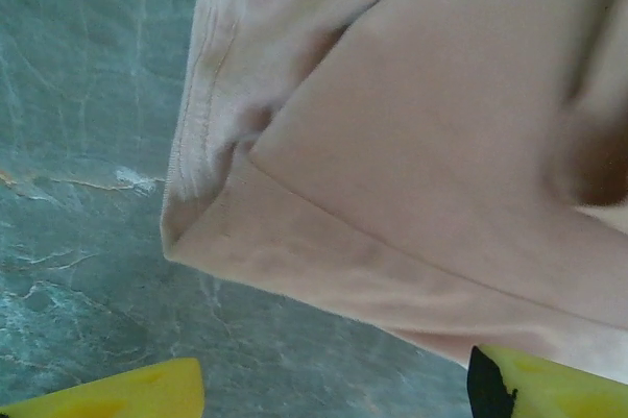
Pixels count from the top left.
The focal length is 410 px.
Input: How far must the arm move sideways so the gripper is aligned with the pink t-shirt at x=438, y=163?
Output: right 1.3 inches
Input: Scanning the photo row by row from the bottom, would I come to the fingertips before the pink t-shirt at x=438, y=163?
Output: yes
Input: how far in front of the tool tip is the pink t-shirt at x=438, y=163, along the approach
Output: 2.3 inches
